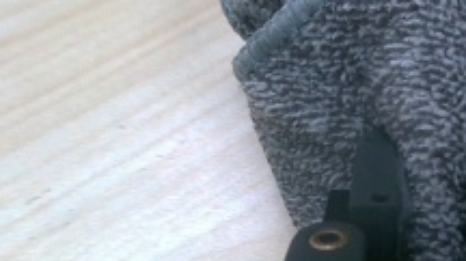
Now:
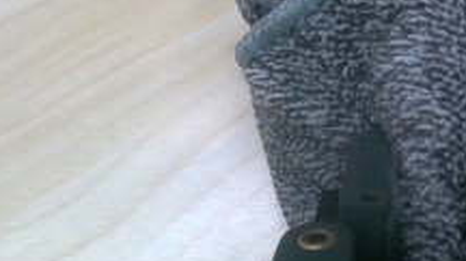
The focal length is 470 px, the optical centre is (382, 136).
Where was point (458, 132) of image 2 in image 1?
moved
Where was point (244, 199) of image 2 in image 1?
out of view
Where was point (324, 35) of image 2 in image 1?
moved
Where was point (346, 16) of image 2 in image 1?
moved
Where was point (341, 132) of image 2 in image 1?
moved
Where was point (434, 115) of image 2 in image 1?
moved
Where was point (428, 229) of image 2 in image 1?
moved
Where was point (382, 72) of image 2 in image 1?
moved
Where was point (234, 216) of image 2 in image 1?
out of view
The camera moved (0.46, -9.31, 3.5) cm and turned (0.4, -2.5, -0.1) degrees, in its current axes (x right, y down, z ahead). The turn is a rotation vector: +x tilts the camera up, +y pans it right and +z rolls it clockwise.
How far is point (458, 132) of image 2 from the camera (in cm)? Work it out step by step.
Same point in image 1: it moved, so can't triangulate
Depth: about 8.4 cm
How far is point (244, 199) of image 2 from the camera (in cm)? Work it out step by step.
Same point in image 1: out of view, so can't triangulate
Depth: about 12.6 cm
